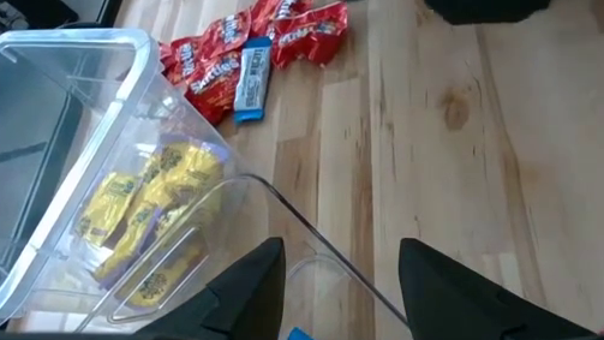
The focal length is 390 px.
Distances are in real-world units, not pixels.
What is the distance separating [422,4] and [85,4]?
11.559 ft

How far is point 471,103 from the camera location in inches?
11.23

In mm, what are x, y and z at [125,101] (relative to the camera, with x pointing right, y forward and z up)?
(-95, 214, 37)

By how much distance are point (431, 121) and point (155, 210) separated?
0.236 meters

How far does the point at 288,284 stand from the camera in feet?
0.937

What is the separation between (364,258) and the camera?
0.880ft

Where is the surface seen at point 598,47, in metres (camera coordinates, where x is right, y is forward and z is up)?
(0.201, 0.261, 0.083)

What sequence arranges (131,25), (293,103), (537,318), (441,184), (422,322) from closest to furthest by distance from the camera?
(537,318) → (422,322) → (441,184) → (293,103) → (131,25)

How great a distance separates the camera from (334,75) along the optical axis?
36.1 centimetres

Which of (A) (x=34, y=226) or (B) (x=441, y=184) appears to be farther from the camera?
(A) (x=34, y=226)

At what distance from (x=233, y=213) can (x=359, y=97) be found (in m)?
0.147

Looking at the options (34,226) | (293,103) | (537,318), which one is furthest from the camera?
(34,226)

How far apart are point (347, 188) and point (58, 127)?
1.373 feet

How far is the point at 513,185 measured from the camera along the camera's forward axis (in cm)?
24.5

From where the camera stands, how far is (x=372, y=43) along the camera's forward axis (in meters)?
0.357

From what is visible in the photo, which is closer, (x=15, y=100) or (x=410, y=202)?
(x=410, y=202)

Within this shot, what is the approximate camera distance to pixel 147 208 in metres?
0.346

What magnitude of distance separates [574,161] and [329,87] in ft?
0.657

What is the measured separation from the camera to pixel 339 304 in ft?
0.856

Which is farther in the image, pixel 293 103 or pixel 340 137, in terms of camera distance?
pixel 293 103

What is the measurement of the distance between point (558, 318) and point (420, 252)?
0.033 metres

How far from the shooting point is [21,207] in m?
0.435

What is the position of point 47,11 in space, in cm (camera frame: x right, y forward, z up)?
(-191.4, 301.0, 119.0)
